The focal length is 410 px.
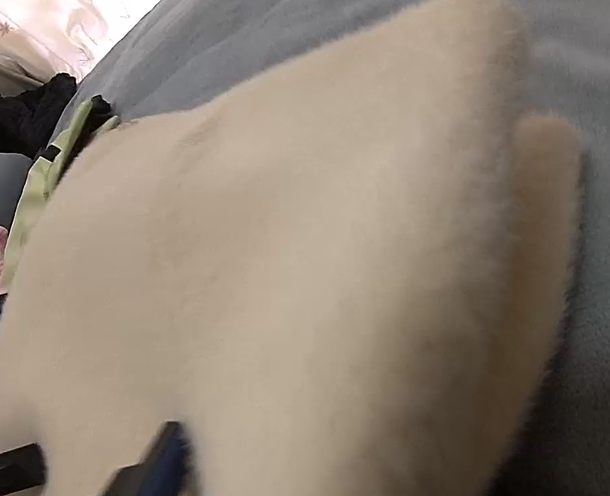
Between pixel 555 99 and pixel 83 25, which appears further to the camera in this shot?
pixel 83 25

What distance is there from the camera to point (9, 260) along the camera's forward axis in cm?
52.7

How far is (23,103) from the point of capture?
3.625 feet

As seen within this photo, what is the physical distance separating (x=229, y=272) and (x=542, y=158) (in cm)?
9.6

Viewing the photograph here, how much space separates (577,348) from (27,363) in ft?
0.719

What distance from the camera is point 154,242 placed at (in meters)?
0.139

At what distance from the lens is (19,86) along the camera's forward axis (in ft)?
3.869

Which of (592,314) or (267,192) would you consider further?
(267,192)

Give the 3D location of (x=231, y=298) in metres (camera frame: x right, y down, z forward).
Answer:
(-0.019, 0.013, 0.105)

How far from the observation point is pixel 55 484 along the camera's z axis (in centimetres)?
12.0

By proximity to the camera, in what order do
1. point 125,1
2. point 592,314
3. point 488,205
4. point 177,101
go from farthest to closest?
1. point 125,1
2. point 177,101
3. point 592,314
4. point 488,205

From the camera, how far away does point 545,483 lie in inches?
2.96

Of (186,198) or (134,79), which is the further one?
(134,79)

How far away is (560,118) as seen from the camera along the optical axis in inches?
4.83

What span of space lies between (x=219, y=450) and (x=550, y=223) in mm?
101

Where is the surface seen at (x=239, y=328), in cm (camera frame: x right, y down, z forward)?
(-1.6, 1.9, 9.7)

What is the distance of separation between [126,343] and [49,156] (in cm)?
62.2

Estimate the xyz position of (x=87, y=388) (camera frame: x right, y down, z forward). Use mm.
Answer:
(-81, 49, 129)

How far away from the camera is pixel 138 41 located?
2.456 feet

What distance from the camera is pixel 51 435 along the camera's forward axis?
0.131m

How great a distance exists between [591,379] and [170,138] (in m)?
0.188

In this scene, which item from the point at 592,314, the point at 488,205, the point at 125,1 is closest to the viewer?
the point at 488,205

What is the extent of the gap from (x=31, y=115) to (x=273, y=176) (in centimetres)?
135.0
